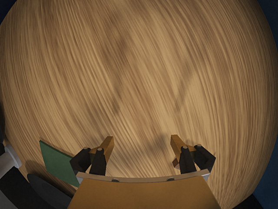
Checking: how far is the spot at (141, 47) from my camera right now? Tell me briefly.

About 12.2 cm from the camera.

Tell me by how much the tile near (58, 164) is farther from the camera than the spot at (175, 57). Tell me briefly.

About 3.8 cm.

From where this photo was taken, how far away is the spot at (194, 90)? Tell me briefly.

13.3 cm from the camera.

